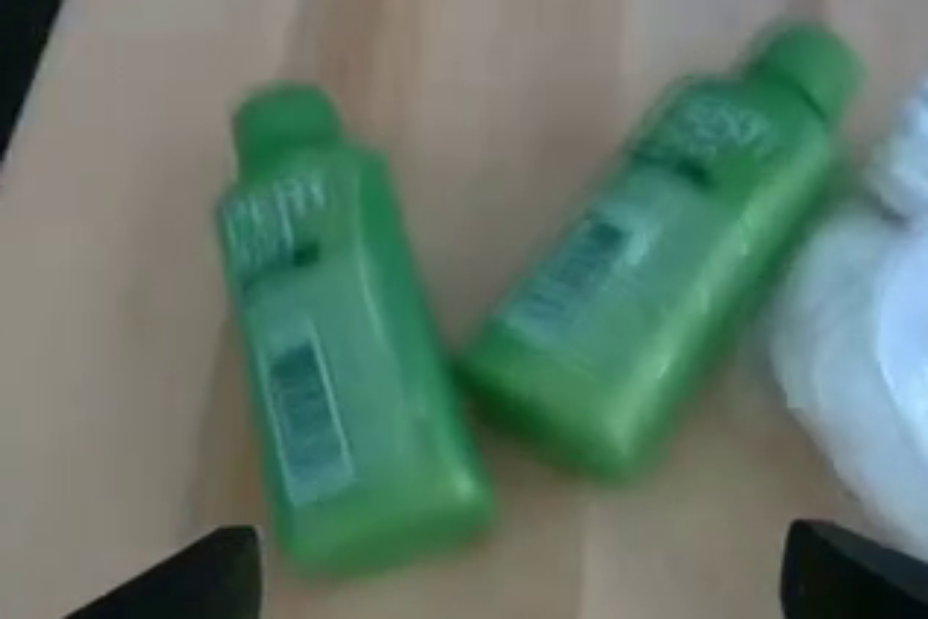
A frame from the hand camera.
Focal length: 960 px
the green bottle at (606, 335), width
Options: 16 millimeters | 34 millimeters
34 millimeters
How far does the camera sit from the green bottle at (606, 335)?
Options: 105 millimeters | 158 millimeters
158 millimeters
